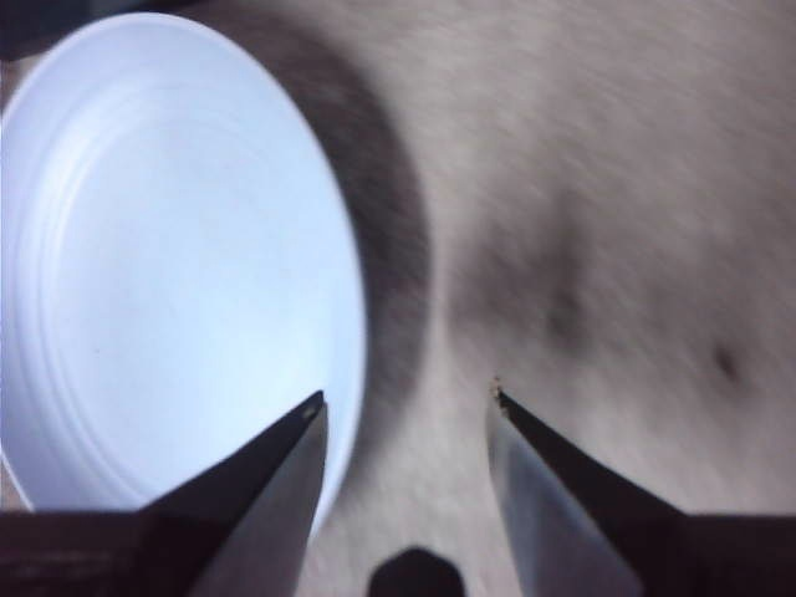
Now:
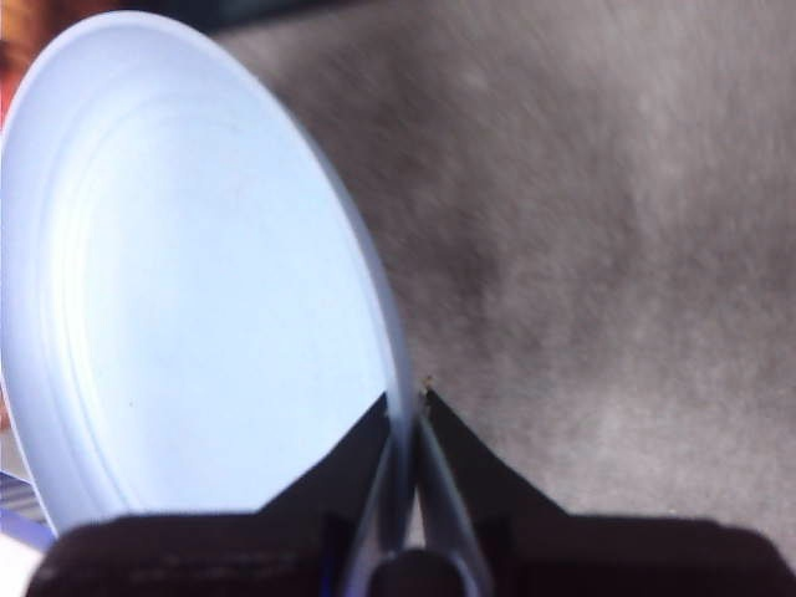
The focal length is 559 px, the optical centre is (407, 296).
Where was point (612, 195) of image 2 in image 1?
[483, 226]
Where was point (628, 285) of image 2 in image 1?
[505, 326]
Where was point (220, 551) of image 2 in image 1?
on the gripper
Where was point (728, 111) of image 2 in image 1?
[597, 129]
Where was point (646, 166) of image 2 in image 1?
[515, 193]
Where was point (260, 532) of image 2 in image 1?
on the gripper
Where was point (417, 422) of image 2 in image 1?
on the gripper
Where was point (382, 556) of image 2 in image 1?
on the gripper
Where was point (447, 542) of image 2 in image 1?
on the gripper
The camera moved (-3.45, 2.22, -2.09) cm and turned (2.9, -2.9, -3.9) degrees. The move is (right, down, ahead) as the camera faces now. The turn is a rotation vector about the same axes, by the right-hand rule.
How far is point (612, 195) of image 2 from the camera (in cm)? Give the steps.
Same point in image 1: (483, 226)
Lens distortion: small
Without the rotation = (483, 226) rotated by (-2.9, 2.9, 3.9) degrees = (515, 260)
Disparity in x = 515 - 612 = -97 px
Pixels from centre = 515 - 407 = 108 px
Depth = (focal length * move right - pixels from centre * move ahead) / disparity = (559 * (-3.45) - 108 * (-2.09)) / (-97) = (-1928.55 - (-225.72)) / (-97) = -1702.83 / (-97) = 17.6 cm
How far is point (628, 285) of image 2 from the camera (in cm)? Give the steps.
Same point in image 1: (505, 326)
Lens distortion: small
Without the rotation = (505, 326) rotated by (-2.9, 2.9, 3.9) degrees = (532, 363)
Disparity in x = 532 - 628 = -96 px
Pixels from centre = 532 - 407 = 125 px
Depth = (focal length * move right - pixels from centre * move ahead) / disparity = (559 * (-3.45) - 125 * (-2.09)) / (-96) = (-1928.55 - (-261.25)) / (-96) = -1667.3 / (-96) = 17.4 cm
